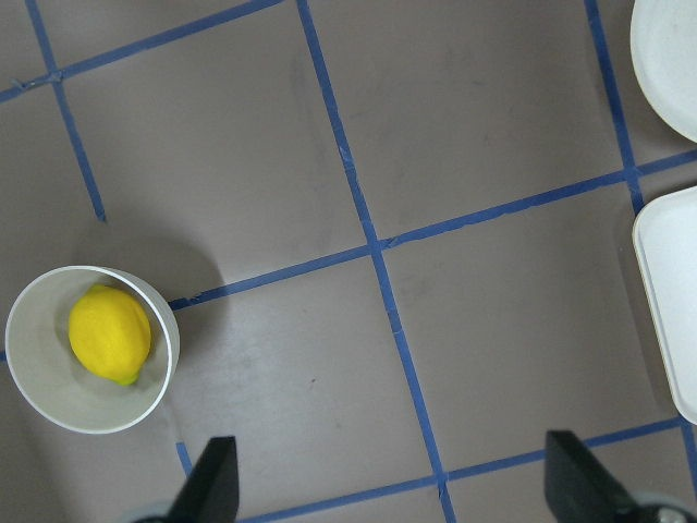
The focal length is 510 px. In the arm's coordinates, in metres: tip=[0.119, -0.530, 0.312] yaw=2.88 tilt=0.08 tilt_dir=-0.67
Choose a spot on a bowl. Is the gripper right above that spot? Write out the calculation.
Bowl: at (44, 398)
Where the gripper would land: (390, 296)
Error right in the image ≈ -0.311 m
Error up in the image ≈ -0.081 m
Image right, in the arm's axes = (cos(yaw), sin(yaw)) = (cos(2.88), sin(2.88)) = (-0.966, 0.259)
Image up, in the arm's axes = (-sin(yaw), cos(yaw)) = (-0.259, -0.966)
Move = error right * image right + error up * image up = -0.311 * (-0.966, 0.259) + (-0.081) * (-0.259, -0.966) = (0.321, -0.002) m
New position = tip + move = (0.119, -0.530) + (0.321, -0.002) = (0.440, -0.532) m
Length of the move = sqrt(0.321^2 + (-0.002)^2) = 0.321 m
Lined up (within 0.02 m)? 0.321 >= 0.02, so no
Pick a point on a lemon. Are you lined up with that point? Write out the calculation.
Lemon: at (110, 332)
Where the gripper would land: (390, 296)
Error right in the image ≈ -0.243 m
Error up in the image ≈ -0.021 m
Image right, in the arm's axes = (cos(yaw), sin(yaw)) = (cos(2.88), sin(2.88)) = (-0.966, 0.259)
Image up, in the arm's axes = (-sin(yaw), cos(yaw)) = (-0.259, -0.966)
Move = error right * image right + error up * image up = -0.243 * (-0.966, 0.259) + (-0.021) * (-0.259, -0.966) = (0.240, -0.043) m
New position = tip + move = (0.119, -0.530) + (0.240, -0.043) = (0.359, -0.573) m
Length of the move = sqrt(0.240^2 + (-0.043)^2) = 0.244 m
Lined up (within 0.02 m)? 0.244 >= 0.02, so no
